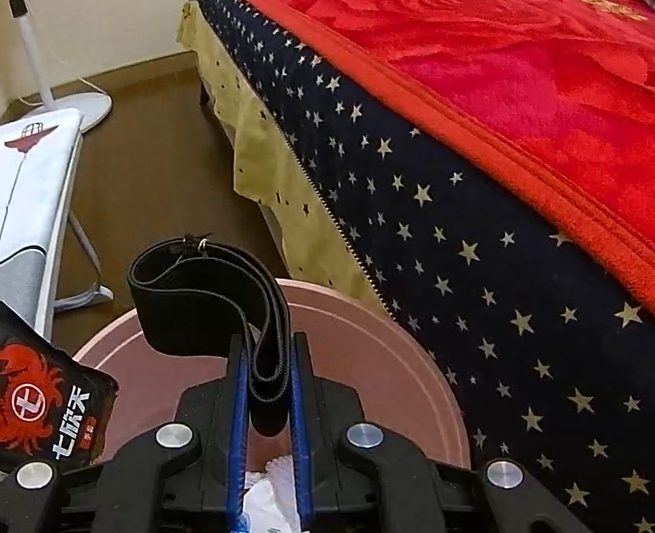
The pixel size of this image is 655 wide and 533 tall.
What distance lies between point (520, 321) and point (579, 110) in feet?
0.376

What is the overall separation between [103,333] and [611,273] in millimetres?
287

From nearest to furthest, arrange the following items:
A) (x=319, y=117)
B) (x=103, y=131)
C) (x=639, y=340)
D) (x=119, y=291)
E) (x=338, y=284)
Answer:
(x=639, y=340) < (x=319, y=117) < (x=338, y=284) < (x=119, y=291) < (x=103, y=131)

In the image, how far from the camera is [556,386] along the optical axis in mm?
160

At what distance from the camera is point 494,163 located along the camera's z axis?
18.3cm

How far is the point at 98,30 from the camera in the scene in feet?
4.163

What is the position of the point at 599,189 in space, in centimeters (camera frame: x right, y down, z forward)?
(11.0, -2.8, 15.6)

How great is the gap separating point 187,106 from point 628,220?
1.396 m

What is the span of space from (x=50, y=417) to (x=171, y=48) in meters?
1.598

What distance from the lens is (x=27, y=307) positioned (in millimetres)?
277

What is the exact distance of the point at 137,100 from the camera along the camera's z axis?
1.386 metres

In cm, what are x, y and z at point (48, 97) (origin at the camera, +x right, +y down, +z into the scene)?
(-87.9, -53.6, 117.6)

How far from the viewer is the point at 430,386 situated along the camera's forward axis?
26.0 cm

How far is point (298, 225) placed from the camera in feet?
1.416

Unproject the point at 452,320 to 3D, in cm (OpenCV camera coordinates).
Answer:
(6.5, 2.8, 22.9)

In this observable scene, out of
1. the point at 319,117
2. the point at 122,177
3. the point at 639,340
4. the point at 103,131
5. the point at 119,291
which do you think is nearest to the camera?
the point at 639,340

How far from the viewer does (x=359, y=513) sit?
0.068 metres

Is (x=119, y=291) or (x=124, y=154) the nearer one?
(x=119, y=291)

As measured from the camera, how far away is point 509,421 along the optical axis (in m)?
0.192

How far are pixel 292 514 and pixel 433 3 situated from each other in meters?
0.451

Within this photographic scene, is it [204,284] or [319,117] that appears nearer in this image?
[204,284]

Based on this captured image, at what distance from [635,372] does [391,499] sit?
11.0 cm

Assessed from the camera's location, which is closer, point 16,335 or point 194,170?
point 16,335
